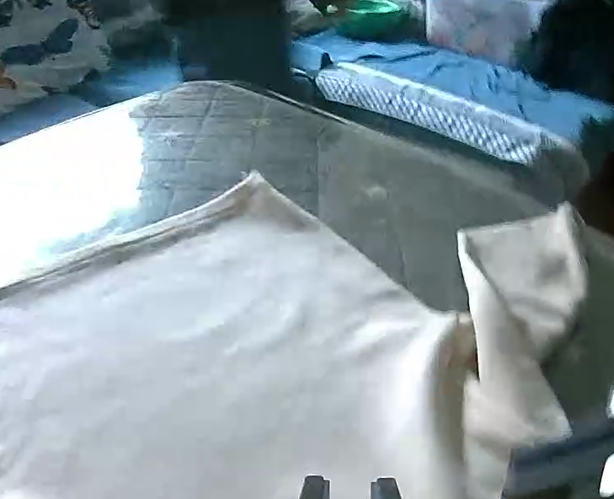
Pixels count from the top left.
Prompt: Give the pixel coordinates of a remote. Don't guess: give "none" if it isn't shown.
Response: none

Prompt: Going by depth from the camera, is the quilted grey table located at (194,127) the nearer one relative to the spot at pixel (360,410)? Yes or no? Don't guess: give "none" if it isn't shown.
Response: no

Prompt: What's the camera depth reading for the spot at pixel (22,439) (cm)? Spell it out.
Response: twenty-seven centimetres

